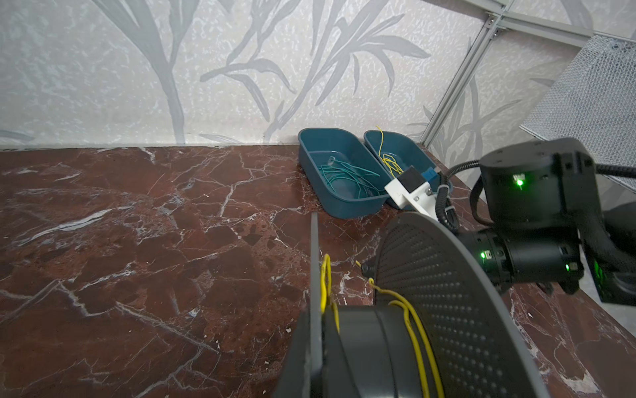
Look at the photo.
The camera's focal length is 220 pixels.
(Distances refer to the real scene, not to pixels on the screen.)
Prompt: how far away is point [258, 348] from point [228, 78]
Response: Around 48.6 centimeters

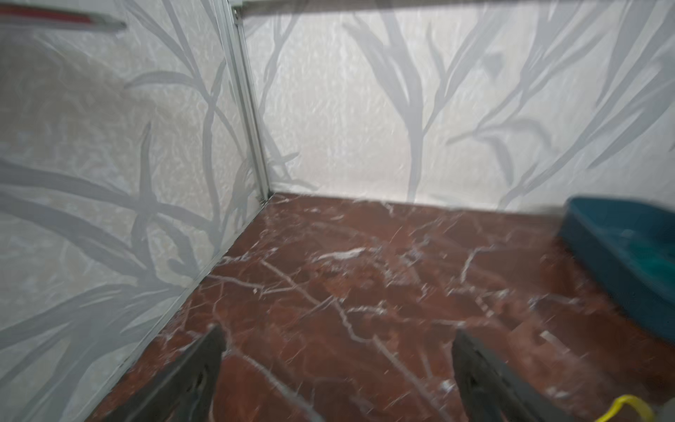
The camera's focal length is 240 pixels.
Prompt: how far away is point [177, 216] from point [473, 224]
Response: Around 56.6 centimeters

